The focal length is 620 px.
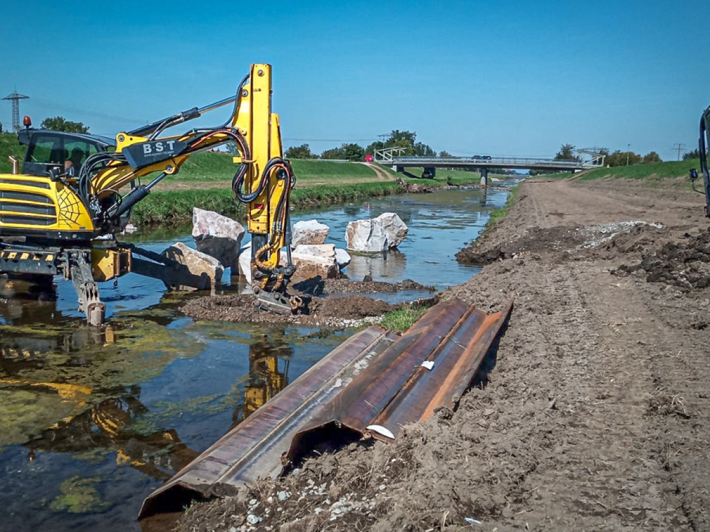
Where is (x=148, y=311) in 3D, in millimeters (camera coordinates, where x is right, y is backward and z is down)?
(-3718, -11180, 824)

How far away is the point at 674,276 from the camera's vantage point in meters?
10.3

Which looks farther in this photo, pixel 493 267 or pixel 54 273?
pixel 493 267

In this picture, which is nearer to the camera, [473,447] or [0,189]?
[473,447]

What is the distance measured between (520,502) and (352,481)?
1134 millimetres

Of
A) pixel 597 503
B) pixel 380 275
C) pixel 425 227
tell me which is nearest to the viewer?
pixel 597 503

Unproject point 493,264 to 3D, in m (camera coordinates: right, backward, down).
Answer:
(3.37, -15.16, -0.04)

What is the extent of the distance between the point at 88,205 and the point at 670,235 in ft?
42.9

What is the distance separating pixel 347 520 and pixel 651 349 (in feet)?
14.6

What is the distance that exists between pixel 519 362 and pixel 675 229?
12.6m

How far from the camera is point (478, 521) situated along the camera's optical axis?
3660 millimetres

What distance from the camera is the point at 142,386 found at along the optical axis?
7.48 meters

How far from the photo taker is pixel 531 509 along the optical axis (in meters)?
3.76

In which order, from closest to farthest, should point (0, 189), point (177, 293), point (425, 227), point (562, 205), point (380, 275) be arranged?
1. point (0, 189)
2. point (177, 293)
3. point (380, 275)
4. point (425, 227)
5. point (562, 205)

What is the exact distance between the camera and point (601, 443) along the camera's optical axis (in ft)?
15.2

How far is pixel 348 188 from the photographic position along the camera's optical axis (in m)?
53.1

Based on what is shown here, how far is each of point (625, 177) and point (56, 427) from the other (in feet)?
195

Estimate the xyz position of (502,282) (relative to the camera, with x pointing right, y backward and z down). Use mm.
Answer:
(2734, -11516, 312)

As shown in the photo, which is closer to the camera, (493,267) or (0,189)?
(0,189)

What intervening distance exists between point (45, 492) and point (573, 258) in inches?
488

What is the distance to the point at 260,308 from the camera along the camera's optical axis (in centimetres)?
1082

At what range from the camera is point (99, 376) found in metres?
7.75

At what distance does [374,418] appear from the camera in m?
4.94
